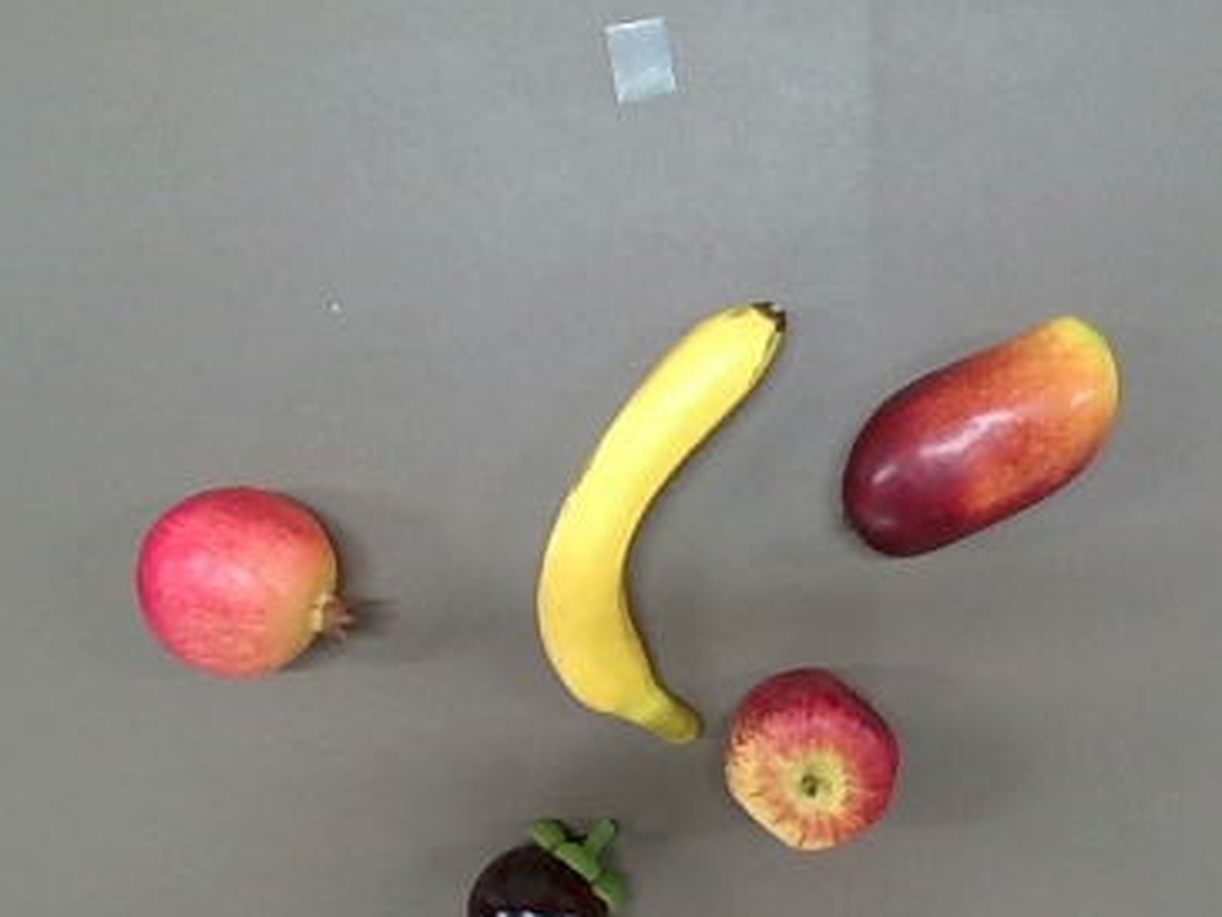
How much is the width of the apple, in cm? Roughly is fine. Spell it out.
seven centimetres
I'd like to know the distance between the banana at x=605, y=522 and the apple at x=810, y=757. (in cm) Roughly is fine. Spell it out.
twelve centimetres
